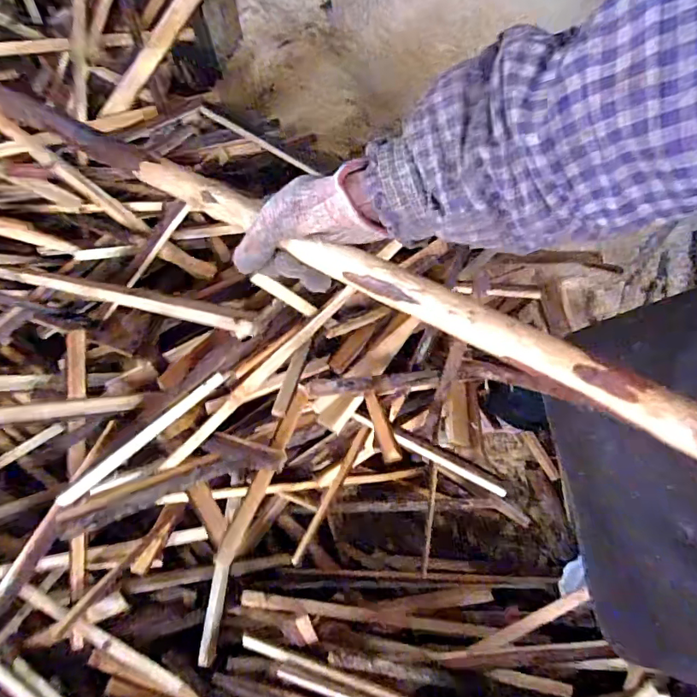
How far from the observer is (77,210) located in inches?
34.61

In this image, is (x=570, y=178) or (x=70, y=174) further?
(x=70, y=174)

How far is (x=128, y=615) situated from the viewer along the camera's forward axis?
74.3cm

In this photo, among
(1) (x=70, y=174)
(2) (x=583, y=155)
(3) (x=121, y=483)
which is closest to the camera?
(2) (x=583, y=155)

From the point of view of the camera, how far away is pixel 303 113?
3.357 feet

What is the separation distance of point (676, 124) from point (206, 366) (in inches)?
21.78

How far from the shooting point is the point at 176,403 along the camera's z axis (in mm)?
678

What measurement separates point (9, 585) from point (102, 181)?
2.261ft

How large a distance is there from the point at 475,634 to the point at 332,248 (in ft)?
2.173

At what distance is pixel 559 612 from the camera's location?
2.261ft

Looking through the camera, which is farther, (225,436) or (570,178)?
(225,436)

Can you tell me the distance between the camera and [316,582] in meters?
0.824

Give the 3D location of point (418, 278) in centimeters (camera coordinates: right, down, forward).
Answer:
(4.8, -4.7, 33.4)

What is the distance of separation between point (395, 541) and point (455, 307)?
2.219 ft

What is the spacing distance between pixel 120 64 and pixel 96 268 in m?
0.379

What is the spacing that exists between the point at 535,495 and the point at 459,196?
740mm

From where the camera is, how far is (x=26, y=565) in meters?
0.719

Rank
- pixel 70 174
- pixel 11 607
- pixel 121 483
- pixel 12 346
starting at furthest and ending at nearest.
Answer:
pixel 12 346 → pixel 70 174 → pixel 11 607 → pixel 121 483

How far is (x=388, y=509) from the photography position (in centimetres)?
83.7

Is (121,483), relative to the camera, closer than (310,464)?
Yes

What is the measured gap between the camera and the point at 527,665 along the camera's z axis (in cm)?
66.1

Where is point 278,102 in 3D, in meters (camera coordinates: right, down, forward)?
(-0.146, -0.513, 1.023)

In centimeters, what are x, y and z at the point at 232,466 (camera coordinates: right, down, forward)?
(-17.3, 17.8, 70.3)
